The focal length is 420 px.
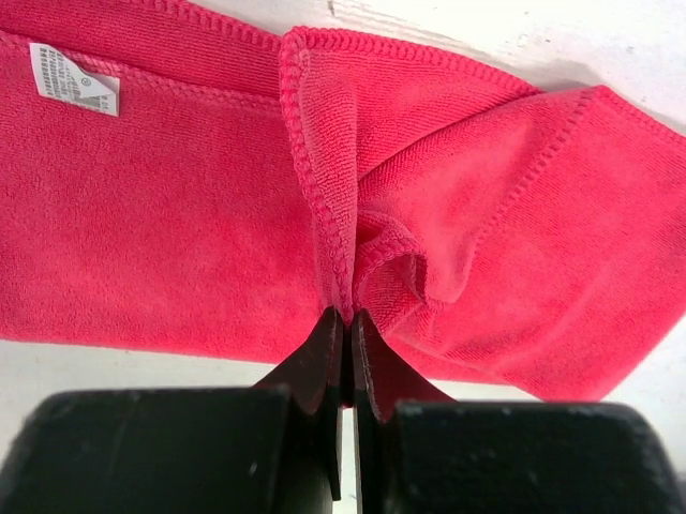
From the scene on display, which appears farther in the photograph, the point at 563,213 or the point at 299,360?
the point at 563,213

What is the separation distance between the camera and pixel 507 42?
0.167m

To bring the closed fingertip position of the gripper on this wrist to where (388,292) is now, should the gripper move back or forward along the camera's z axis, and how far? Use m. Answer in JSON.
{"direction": "forward", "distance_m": 0.046}

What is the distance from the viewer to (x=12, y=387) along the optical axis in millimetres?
221

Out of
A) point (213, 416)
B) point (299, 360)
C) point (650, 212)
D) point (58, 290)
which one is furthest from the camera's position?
point (650, 212)

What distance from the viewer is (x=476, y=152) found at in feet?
0.592

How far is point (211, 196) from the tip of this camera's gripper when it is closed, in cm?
8.0

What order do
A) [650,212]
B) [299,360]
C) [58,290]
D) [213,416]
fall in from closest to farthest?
[213,416] < [299,360] < [58,290] < [650,212]

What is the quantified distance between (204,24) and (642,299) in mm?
258

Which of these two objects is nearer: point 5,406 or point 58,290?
point 58,290

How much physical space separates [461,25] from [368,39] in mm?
38

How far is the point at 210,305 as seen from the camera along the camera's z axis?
0.202 meters

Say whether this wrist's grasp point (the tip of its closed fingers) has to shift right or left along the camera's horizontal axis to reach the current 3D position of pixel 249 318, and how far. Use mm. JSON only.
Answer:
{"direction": "left", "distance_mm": 49}

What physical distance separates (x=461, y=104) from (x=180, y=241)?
0.439 feet

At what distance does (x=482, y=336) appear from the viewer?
0.233m

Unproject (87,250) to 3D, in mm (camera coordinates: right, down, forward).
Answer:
(-114, -6, 180)

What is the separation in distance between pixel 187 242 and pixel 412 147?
106 mm

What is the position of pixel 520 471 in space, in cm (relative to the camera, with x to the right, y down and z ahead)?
(1.2, 1.5, 3.0)

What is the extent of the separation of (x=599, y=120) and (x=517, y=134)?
0.037 m

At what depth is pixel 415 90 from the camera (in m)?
0.168

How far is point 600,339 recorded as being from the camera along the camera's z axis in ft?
0.817

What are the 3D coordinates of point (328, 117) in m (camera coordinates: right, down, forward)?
(-0.008, -0.052, 0.148)

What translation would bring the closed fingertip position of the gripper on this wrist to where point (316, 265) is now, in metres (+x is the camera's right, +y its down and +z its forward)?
(-0.015, -0.017, 0.046)

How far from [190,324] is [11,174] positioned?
0.310 feet

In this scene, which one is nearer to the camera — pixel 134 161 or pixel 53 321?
pixel 134 161

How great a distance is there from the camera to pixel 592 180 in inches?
7.80

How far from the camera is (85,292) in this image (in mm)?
189
